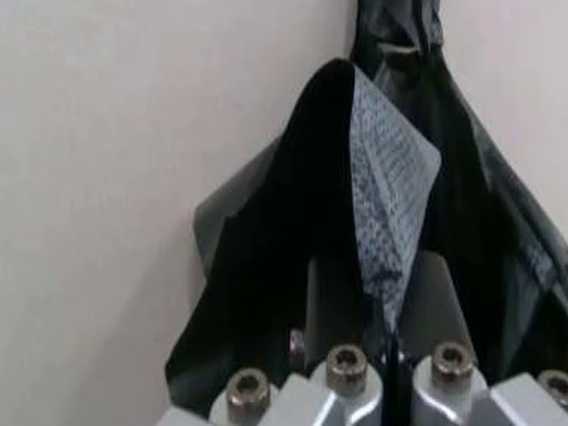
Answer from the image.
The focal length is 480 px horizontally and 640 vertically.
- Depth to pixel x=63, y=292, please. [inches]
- Estimated at 10.2 inches.
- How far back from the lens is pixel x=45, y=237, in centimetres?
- About 25.1 centimetres.
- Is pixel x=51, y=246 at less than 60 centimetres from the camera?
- Yes.
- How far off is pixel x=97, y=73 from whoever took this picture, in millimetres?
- 240 millimetres, roughly.
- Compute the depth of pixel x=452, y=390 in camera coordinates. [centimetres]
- 8.6 centimetres from the camera.
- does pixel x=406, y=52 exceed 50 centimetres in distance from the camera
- No.
